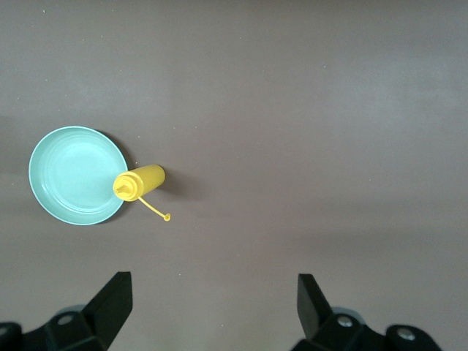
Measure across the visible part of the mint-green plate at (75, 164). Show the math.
Actual span ≈ 19.8 cm
Edges: (69, 223), (84, 127)
Span in pixels = √((84 − 69)² + (223 − 127)²) = 97 px
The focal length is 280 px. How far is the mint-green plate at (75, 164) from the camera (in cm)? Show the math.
Distance = focal length × actual span / span in pixels = 280 × 19.8 / 97 = 57.2 cm
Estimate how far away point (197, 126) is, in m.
0.564
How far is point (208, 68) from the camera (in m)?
0.547
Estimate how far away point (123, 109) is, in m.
0.561
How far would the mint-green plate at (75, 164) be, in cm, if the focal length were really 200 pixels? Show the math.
Distance = focal length × actual span / span in pixels = 200 × 19.8 / 97 = 40.8 cm
